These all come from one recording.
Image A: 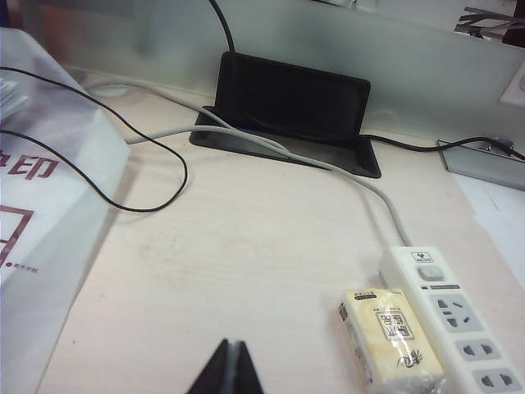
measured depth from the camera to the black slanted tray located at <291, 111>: 561 millimetres
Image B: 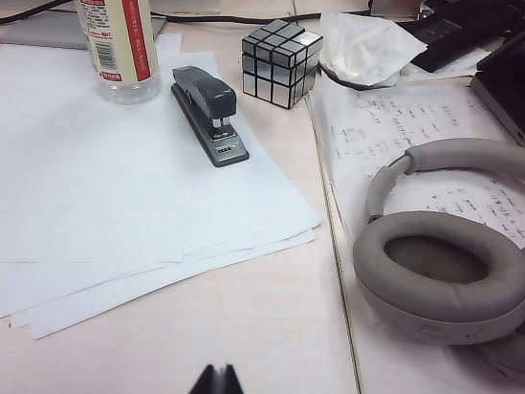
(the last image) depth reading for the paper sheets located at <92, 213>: 334 millimetres
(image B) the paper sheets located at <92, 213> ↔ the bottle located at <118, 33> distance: 166 millimetres
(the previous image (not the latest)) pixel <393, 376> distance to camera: 257 millimetres
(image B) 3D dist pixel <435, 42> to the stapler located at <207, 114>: 295 millimetres
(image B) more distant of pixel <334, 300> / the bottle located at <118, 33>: The bottle located at <118, 33>
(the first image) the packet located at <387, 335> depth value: 280 millimetres
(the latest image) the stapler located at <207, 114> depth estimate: 375 millimetres
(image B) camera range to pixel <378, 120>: 429 millimetres
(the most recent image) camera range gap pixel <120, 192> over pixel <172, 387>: 105 millimetres
